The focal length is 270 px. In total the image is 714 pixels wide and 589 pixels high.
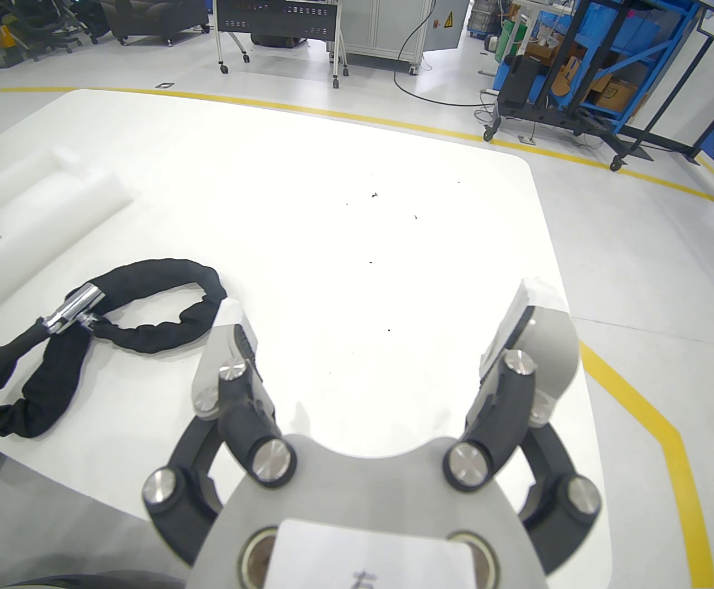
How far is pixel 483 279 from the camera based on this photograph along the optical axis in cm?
32.2

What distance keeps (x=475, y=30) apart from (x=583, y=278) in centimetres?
468.7

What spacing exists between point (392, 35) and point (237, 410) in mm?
3473

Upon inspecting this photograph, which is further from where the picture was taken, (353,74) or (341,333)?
(353,74)

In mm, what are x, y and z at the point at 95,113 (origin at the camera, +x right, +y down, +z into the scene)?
(-539, -332, 467)

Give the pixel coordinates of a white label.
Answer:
(368,556)

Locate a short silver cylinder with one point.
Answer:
(75, 307)

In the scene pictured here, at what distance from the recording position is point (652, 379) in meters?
0.953

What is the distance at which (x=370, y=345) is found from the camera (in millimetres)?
264

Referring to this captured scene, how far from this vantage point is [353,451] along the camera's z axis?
0.696 feet

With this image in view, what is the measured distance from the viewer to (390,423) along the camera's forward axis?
0.227 metres

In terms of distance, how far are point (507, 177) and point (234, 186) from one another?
44.1 cm

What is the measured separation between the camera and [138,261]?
265 millimetres

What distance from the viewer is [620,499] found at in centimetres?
72.3

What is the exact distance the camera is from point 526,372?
2.99 inches

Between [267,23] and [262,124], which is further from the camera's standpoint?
[267,23]

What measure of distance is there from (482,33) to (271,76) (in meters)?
3.567

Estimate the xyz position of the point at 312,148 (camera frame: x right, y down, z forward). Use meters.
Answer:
(-0.091, -0.230, 0.450)

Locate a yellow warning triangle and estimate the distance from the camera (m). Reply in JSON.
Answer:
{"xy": [448, 22], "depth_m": 2.648}

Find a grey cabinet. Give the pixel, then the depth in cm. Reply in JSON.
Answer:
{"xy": [391, 27], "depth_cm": 245.6}

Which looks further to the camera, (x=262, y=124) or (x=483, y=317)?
(x=262, y=124)
